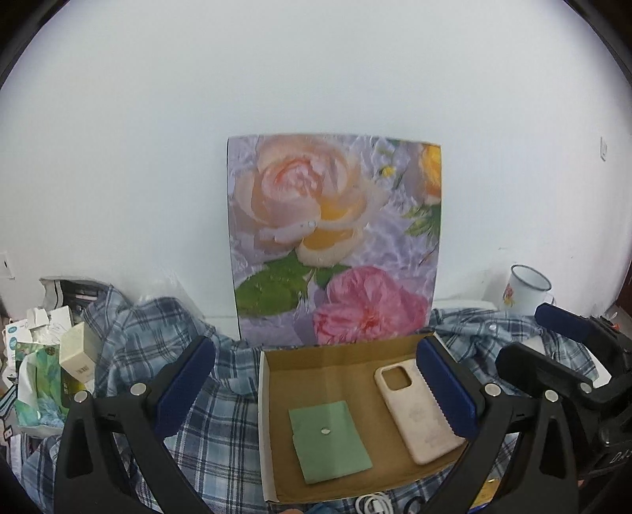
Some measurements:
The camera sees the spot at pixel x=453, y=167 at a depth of 324 mm.
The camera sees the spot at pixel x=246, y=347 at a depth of 305 mm.
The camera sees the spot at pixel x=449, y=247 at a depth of 393 mm.
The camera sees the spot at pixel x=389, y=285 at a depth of 327 mm.
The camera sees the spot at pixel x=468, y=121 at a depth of 289 mm.
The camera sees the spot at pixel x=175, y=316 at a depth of 305 mm.
